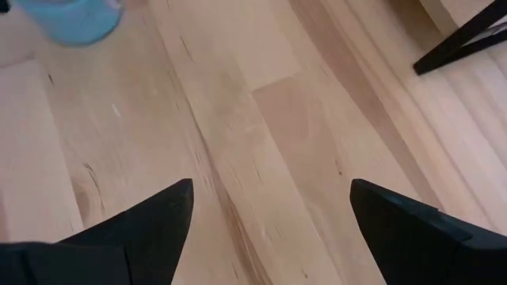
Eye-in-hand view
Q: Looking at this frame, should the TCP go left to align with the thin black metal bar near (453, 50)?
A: nope
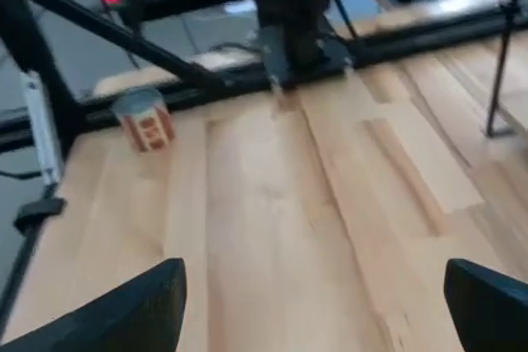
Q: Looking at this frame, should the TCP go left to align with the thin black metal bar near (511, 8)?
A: nope
